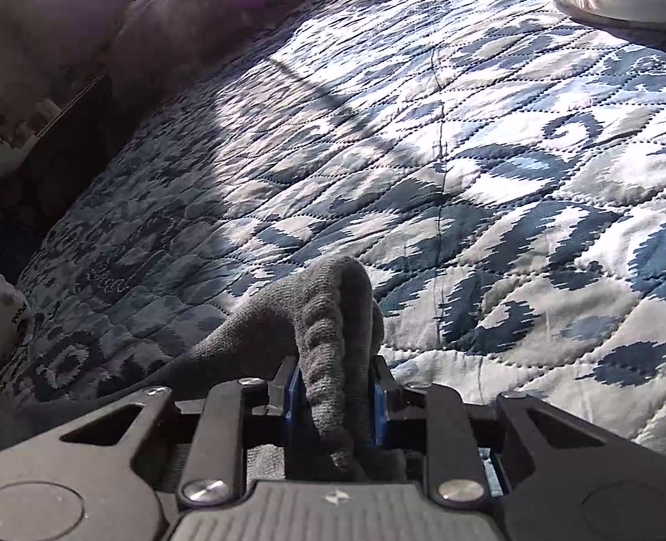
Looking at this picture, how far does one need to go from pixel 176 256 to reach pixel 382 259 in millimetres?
229

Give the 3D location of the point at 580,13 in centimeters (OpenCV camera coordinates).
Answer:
(22.2, -22.8, 29.0)

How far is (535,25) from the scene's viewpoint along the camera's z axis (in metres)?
0.326

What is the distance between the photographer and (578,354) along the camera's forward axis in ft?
0.494

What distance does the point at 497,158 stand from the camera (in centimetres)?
24.8

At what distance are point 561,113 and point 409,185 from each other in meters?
0.115

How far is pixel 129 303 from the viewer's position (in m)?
0.377

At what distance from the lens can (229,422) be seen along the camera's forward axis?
7.9 centimetres

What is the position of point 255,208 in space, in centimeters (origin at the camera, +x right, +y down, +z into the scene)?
(-6.6, -5.2, 36.5)

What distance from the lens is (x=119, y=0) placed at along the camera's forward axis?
1.519 metres

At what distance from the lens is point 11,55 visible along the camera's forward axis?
62.95 inches

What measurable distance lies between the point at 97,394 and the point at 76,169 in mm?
1342

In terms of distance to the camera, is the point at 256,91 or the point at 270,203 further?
the point at 256,91

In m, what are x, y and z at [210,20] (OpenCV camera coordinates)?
(-0.345, -0.697, 1.035)

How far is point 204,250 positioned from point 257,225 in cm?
5.8

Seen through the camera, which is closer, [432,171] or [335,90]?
[432,171]

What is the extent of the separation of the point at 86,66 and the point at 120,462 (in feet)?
7.025

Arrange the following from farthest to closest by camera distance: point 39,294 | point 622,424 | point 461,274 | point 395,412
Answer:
point 39,294, point 461,274, point 622,424, point 395,412

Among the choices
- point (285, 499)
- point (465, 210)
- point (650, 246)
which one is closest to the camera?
point (285, 499)

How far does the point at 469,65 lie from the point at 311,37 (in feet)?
1.545

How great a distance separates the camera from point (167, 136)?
30.48 inches

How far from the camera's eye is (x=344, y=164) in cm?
33.4

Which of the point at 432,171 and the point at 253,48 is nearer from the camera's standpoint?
the point at 432,171
